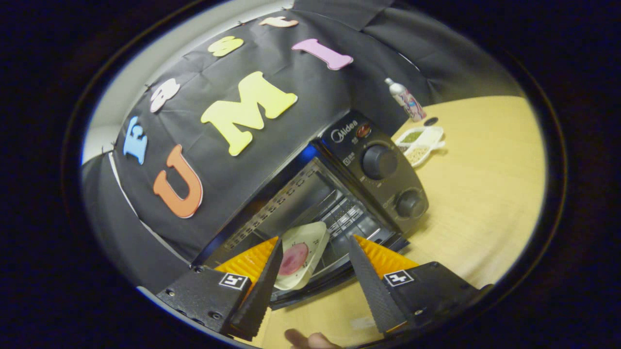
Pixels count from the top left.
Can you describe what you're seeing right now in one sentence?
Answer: My two gripper fingers are in front of a black toaster oven on a light wooden table, with a pale dish holding something pink between them and colourful letters on a dark cloth behind.
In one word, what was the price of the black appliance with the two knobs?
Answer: Unknown
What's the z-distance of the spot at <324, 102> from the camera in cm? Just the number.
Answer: 52.1
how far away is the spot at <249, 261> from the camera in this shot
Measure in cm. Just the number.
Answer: 9.0
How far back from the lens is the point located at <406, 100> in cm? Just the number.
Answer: 37.1
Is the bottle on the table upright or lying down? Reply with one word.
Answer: Upright
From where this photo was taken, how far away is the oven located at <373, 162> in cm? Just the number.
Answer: 13.4
